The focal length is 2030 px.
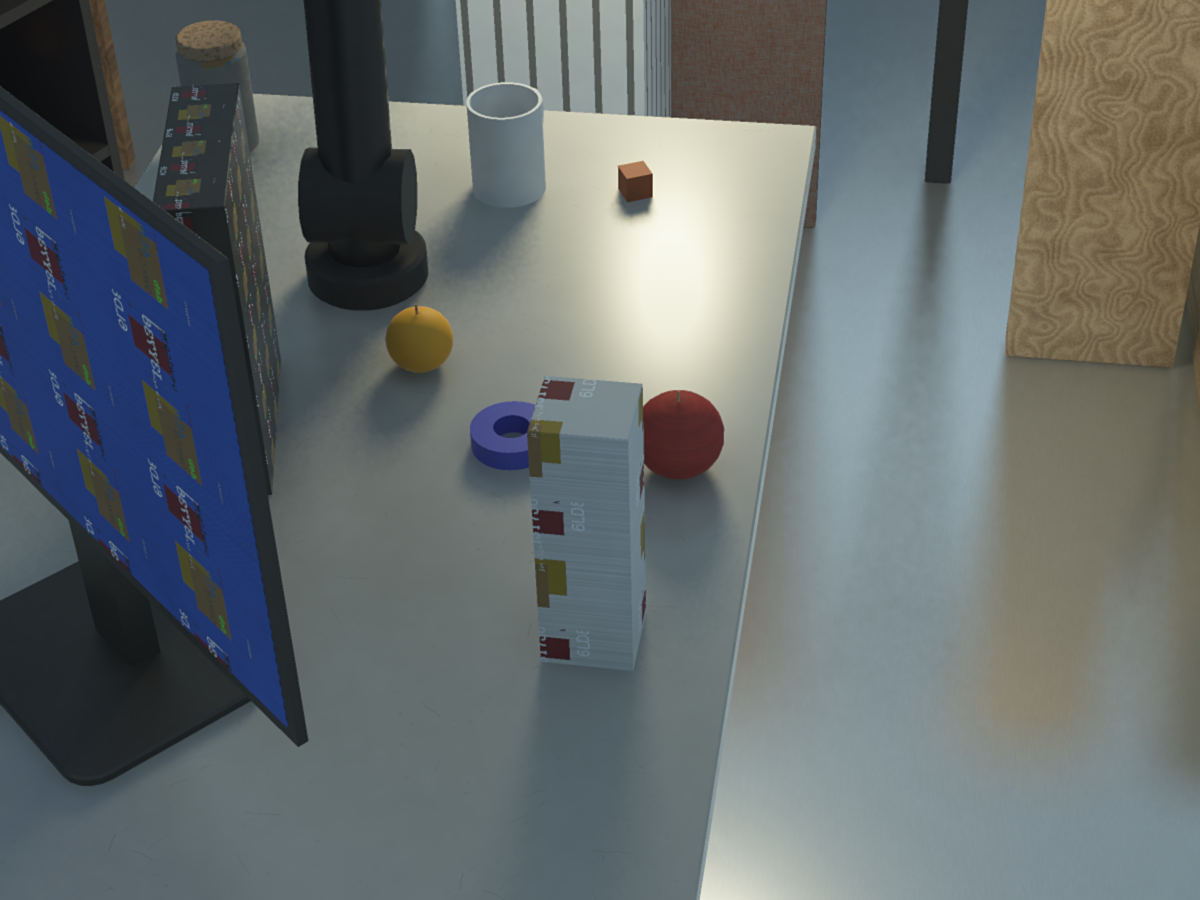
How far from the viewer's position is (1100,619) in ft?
9.54

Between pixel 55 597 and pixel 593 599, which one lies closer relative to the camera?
pixel 593 599

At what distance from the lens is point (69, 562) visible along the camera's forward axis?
64.49 inches

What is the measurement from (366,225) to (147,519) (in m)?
0.60

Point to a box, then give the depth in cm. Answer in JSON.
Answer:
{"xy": [588, 520], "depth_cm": 143.8}

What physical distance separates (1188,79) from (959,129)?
0.98 m

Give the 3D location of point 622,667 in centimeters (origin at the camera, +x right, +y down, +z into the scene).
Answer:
(1.7, 16.3, 152.3)

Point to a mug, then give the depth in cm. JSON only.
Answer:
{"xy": [506, 144], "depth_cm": 199.9}

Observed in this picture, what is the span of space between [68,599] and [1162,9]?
2.02 meters

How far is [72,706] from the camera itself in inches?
58.93

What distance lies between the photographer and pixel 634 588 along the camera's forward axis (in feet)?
4.89

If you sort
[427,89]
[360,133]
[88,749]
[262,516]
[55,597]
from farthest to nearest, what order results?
1. [427,89]
2. [360,133]
3. [55,597]
4. [88,749]
5. [262,516]

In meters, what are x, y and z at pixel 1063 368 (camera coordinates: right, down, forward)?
(0.773, -0.136, 3.380)

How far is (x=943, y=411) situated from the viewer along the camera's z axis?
3.30 metres

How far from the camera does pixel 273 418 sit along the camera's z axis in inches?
68.89

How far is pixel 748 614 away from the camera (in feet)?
9.62

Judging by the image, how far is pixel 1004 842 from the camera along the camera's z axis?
2.59 m

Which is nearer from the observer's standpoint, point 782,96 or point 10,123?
point 10,123

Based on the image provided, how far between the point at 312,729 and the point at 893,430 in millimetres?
1916
